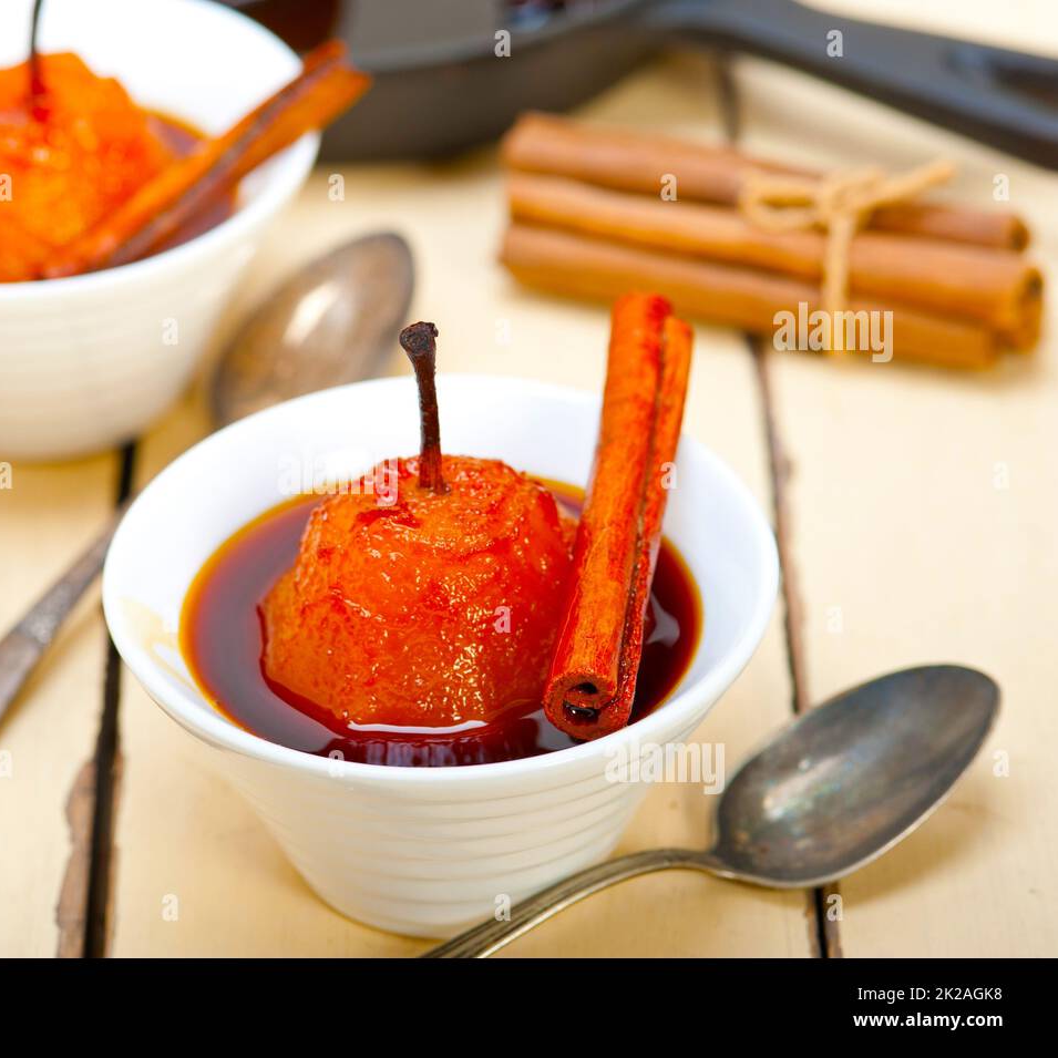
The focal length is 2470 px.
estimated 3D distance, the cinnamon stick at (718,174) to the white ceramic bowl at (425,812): 23 centimetres
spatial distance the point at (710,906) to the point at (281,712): 9 centimetres
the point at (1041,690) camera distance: 48 centimetres
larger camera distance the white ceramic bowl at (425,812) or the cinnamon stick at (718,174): the cinnamon stick
